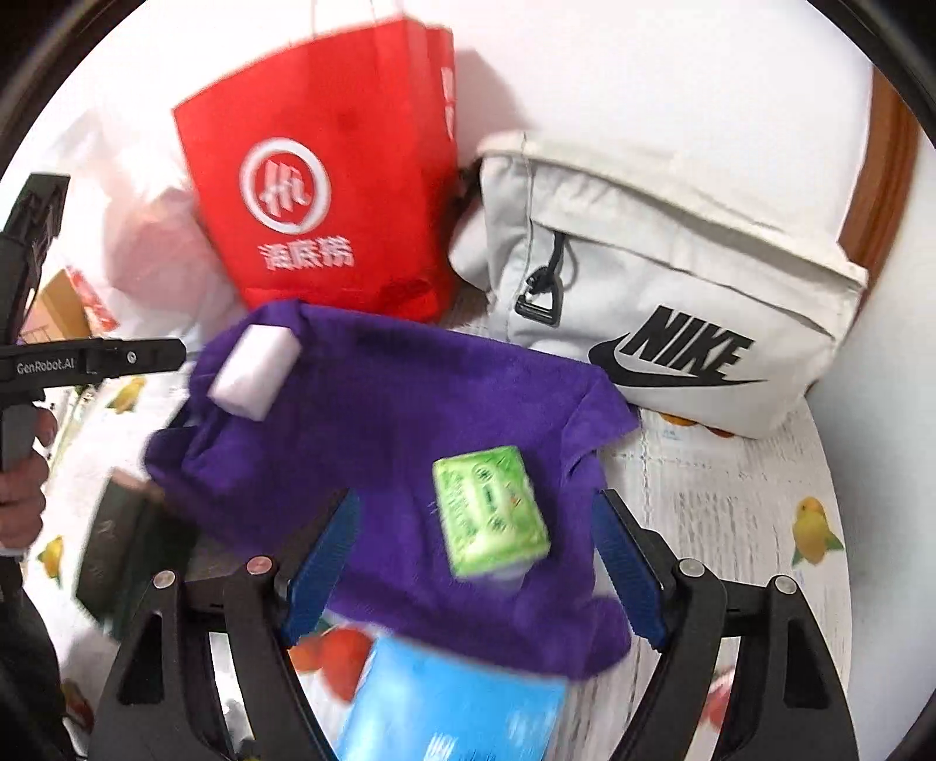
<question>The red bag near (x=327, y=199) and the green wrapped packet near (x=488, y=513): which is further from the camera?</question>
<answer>The red bag.</answer>
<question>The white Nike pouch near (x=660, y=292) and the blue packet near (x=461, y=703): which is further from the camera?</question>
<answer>The white Nike pouch.</answer>
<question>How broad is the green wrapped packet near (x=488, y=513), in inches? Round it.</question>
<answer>Roughly 2 inches.</answer>
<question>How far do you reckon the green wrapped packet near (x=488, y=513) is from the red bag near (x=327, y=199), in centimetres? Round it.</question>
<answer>Roughly 25 centimetres.</answer>
